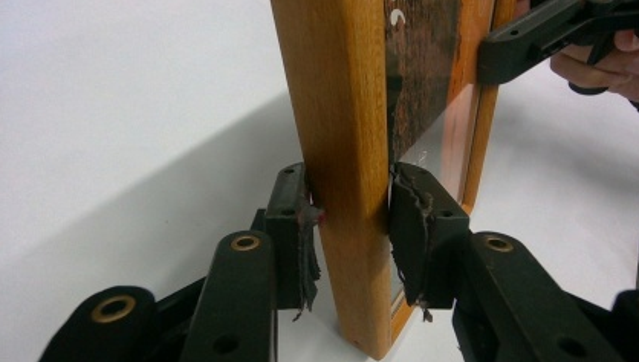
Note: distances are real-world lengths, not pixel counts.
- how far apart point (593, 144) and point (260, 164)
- 30.8 cm.
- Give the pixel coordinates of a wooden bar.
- (341, 150)
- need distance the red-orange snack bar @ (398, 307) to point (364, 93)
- Not visible.
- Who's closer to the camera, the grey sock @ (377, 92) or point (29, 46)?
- Not found.
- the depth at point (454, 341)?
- 17.3 cm.
